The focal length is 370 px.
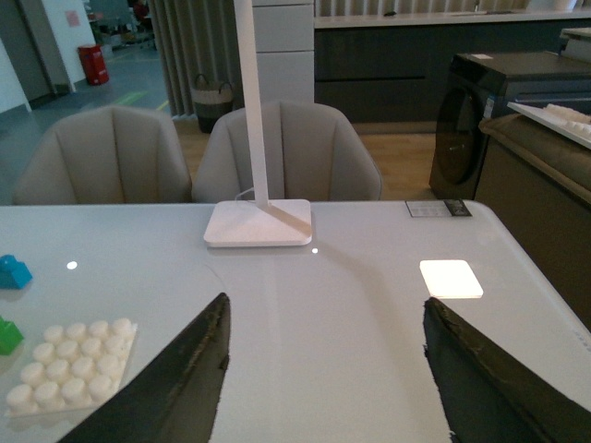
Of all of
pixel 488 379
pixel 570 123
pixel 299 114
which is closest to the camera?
pixel 488 379

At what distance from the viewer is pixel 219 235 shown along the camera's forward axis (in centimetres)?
74.8

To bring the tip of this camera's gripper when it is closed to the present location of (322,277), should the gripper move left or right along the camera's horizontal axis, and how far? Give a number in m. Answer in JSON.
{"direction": "right", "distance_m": 0.041}

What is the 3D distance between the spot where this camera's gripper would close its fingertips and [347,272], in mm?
588

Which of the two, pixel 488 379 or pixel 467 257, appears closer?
pixel 488 379

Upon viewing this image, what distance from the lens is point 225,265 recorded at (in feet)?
2.303

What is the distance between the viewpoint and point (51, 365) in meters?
0.478

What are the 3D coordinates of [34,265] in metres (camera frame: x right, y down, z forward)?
(-0.501, 0.076, 0.699)

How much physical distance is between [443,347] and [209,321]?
0.056 metres

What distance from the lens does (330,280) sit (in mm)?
662

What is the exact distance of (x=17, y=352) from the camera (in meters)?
0.521

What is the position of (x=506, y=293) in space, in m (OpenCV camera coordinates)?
(0.358, 0.116, 0.620)

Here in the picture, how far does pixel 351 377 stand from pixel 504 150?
1.453m

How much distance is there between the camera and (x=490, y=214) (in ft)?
2.743

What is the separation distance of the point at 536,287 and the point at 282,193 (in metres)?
0.679

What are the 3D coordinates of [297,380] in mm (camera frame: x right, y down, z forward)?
(3, 208, 492)

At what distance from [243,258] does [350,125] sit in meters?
0.519

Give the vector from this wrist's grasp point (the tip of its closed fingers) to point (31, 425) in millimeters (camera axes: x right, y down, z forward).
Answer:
(-319, 213, 330)

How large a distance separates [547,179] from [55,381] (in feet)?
4.933

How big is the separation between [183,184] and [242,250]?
356mm

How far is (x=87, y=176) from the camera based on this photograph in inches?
41.12

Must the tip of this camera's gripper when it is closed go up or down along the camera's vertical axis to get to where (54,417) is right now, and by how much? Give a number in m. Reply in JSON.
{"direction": "down", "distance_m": 0.208}

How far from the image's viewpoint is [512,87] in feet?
5.245

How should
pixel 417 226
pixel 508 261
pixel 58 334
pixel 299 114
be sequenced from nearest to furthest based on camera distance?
1. pixel 58 334
2. pixel 508 261
3. pixel 417 226
4. pixel 299 114

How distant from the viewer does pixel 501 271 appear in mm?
668

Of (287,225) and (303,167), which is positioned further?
(303,167)
